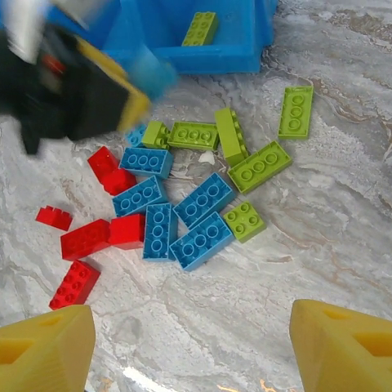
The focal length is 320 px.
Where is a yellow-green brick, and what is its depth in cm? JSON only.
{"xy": [201, 27], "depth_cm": 43.8}
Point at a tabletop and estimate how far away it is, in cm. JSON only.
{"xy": [349, 204], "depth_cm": 31.2}
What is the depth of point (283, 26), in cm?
41.6
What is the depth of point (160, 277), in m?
0.361
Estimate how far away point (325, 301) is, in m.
0.292
